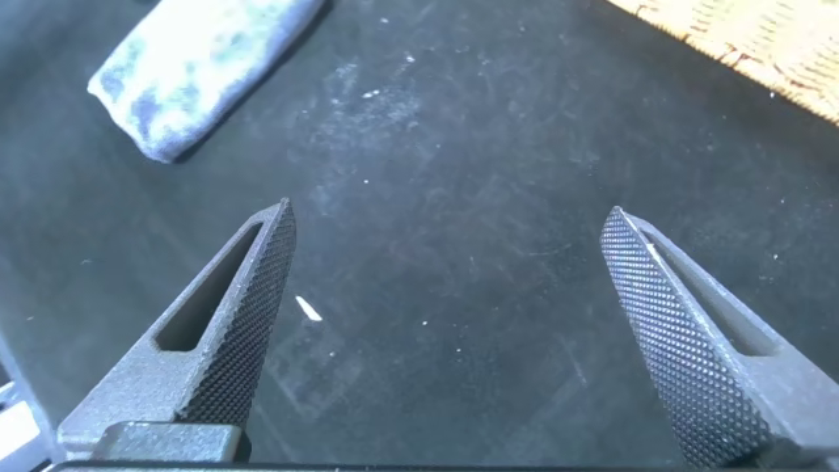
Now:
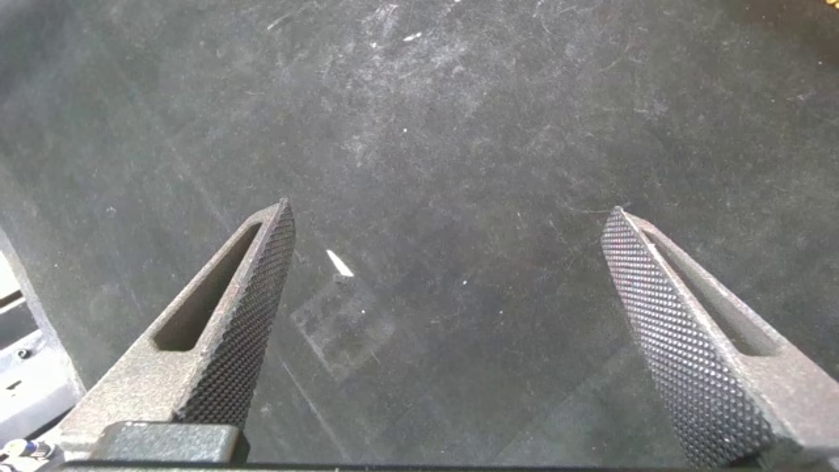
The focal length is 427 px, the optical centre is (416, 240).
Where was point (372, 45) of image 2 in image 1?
[334, 101]
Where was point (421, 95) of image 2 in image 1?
[380, 148]
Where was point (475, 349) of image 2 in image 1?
[436, 386]
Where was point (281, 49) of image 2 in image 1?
[249, 106]
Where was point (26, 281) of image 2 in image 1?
[2, 335]
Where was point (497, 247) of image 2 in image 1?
[453, 289]
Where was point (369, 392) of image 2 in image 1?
[338, 432]
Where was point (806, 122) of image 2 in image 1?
[716, 170]
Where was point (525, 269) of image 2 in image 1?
[478, 309]
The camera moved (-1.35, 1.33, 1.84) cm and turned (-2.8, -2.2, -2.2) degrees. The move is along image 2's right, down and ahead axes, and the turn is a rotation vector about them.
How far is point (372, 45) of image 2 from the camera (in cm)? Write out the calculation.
Same point in image 1: (334, 101)
Lens distortion: small
With the camera's turn undone = (334, 101) rotated by (2.8, 2.2, 2.2) degrees = (355, 76)
Disparity in y = 76 − 45 = 31 px
Pixels from centre = 76 − 240 = -164 px
Depth = (focal length × move down − pixels from centre × move ahead) / disparity = (427 × 1.33 − (-164) × 1.84) / 31 = (567.91 − (-301.76)) / 31 = 869.67 / 31 = 28.1 cm
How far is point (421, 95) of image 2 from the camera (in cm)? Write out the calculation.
Same point in image 1: (380, 148)
Lens distortion: small
With the camera's turn undone = (380, 148) rotated by (2.8, 2.2, 2.2) degrees = (400, 125)
Disparity in y = 125 − 95 = 30 px
Pixels from centre = 125 − 240 = -115 px
Depth = (focal length × move down − pixels from centre × move ahead) / disparity = (427 × 1.33 − (-115) × 1.84) / 30 = (567.91 − (-211.6)) / 30 = 779.51 / 30 = 26.0 cm
